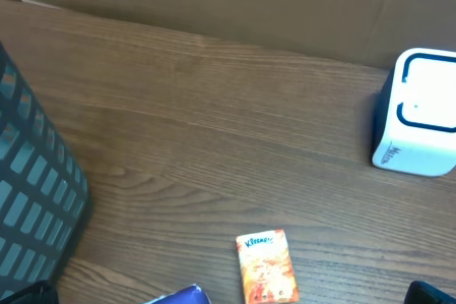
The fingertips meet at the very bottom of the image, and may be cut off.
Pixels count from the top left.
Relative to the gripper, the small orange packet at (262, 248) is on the right.
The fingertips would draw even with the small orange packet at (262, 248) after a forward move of twenty-one centimetres.
